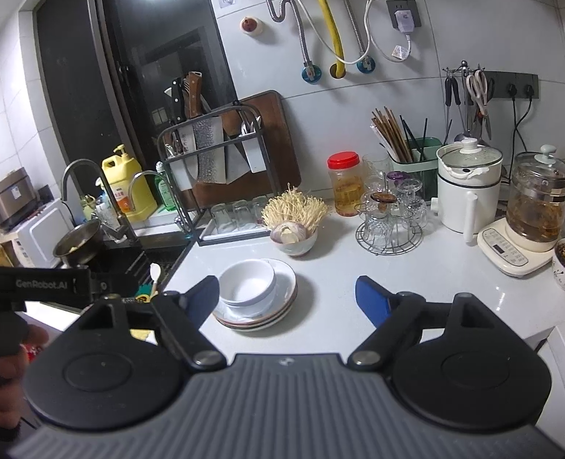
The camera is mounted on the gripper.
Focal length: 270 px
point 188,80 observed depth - 22.2 inches
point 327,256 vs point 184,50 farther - point 184,50
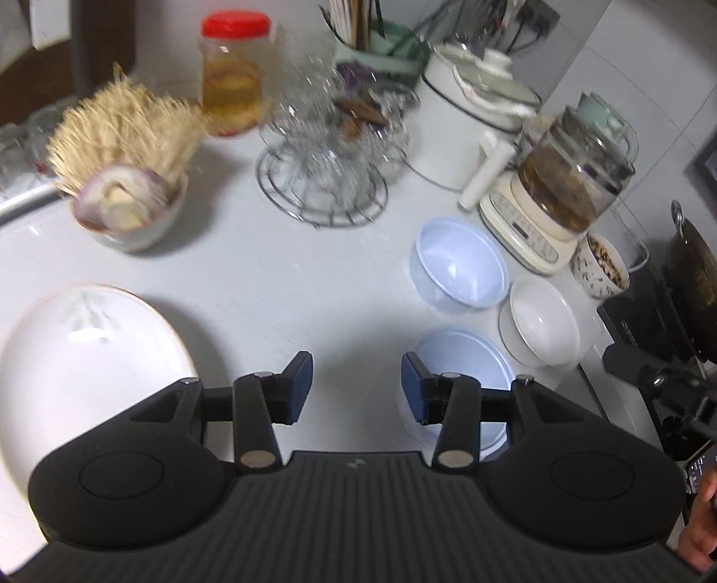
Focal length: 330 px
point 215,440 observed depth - 8.4 inches
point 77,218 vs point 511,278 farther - point 511,278
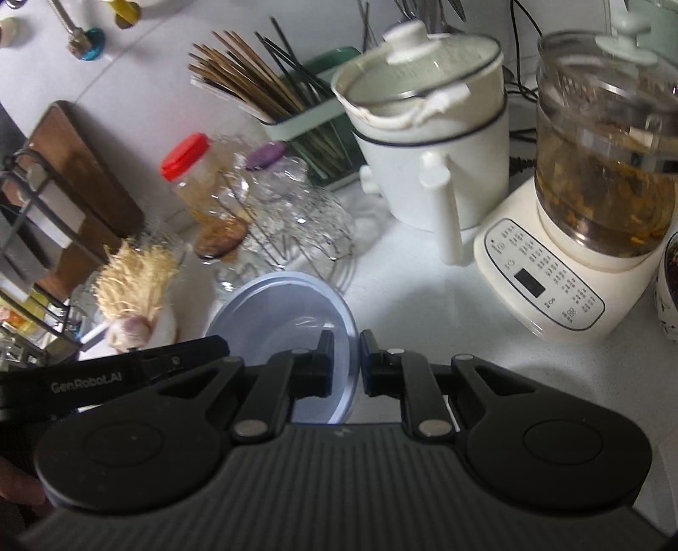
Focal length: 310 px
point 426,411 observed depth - 2.4 inches
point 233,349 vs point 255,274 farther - point 255,274
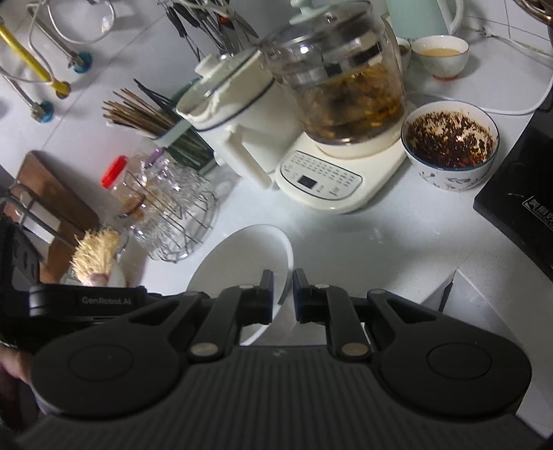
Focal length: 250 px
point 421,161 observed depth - 8.9 inches
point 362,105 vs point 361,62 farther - point 362,105
